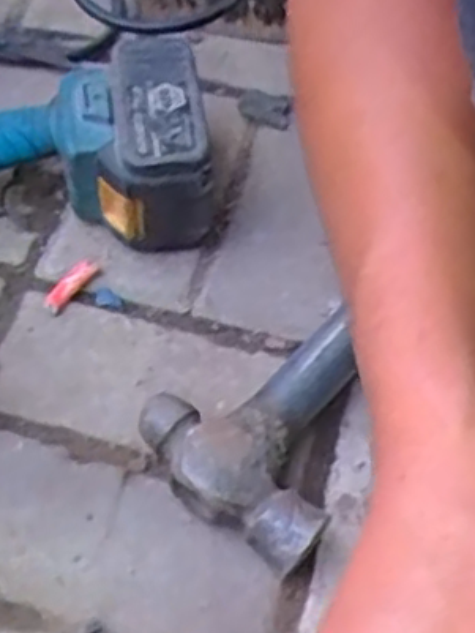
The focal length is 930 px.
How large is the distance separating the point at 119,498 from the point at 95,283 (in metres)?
0.138

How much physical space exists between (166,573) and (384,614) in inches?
9.43

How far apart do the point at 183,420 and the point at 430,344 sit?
21.2 cm

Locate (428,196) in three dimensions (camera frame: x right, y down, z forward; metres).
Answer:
(0.061, -0.038, 0.307)

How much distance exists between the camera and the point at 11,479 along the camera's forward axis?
479mm

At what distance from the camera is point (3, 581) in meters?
0.446

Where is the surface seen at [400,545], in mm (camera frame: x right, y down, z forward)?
(44, 62, 247)

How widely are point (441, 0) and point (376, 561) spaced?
0.193 meters

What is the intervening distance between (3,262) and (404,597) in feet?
1.286

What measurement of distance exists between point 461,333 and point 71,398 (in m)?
0.284

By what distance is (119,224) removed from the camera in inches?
21.56

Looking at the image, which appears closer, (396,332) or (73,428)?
(396,332)

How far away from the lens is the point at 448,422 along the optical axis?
0.856ft

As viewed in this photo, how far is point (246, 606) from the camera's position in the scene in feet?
1.471

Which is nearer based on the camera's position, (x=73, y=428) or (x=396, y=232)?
(x=396, y=232)

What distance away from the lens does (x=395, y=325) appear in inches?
11.21

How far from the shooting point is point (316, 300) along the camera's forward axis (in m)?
0.562

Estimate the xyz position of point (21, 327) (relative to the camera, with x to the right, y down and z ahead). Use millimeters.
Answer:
(-125, 7, 536)

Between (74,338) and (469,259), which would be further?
(74,338)

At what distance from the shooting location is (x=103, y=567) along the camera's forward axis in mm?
456

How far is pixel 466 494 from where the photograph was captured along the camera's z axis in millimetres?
249
